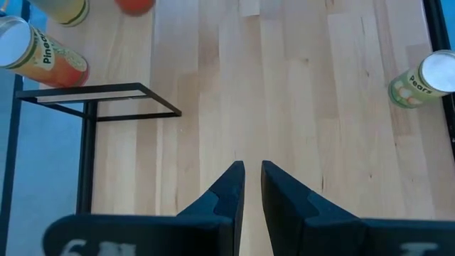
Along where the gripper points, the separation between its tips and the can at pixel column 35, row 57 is 20.8cm.
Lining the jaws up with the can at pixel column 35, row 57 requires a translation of 25.9cm to the left and 4.4cm up.
